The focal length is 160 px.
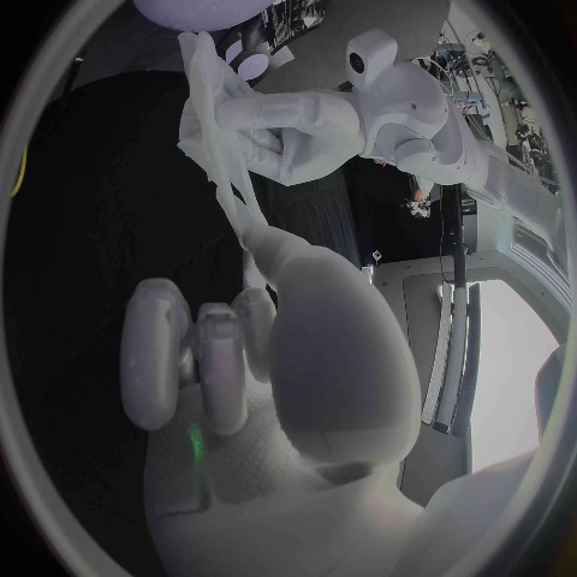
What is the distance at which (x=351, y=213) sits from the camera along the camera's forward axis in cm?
234.3

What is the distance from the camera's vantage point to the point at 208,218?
0.552 meters

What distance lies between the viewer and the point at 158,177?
1.276ft

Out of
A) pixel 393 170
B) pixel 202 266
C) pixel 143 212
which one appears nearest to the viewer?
pixel 143 212

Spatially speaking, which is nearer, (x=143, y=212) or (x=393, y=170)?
(x=143, y=212)

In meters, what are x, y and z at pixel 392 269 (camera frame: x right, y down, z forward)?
(1.782, -0.235, 2.304)

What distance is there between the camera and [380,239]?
236.4 centimetres

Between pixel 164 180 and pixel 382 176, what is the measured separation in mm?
2645

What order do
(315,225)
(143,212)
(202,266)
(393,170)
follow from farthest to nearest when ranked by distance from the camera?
(393,170)
(315,225)
(202,266)
(143,212)

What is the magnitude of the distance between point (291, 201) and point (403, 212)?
2120mm

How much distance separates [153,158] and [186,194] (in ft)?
0.534

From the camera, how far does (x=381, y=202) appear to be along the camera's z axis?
2.119 meters

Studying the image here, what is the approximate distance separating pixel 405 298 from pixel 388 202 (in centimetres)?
120.4

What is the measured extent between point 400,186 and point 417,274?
1.086 meters

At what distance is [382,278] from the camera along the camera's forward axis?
2.282 metres

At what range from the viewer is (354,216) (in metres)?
2.408

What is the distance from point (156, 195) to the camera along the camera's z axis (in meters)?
0.394

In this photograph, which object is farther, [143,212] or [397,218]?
[397,218]

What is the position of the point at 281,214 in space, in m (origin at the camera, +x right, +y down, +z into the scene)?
(-0.011, -0.352, 0.936)

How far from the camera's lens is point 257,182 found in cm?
77.8

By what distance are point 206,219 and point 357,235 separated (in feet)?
8.311

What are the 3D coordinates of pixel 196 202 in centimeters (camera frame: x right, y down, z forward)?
(-31.6, -24.8, 50.8)

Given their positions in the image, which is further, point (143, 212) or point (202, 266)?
point (202, 266)
